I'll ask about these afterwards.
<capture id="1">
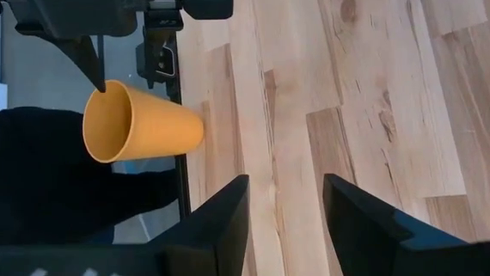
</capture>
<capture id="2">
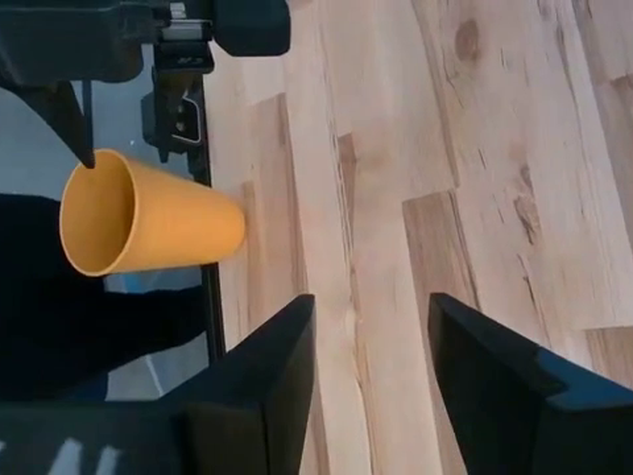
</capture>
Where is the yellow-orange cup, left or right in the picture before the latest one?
left
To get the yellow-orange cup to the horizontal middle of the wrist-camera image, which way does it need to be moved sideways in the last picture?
right
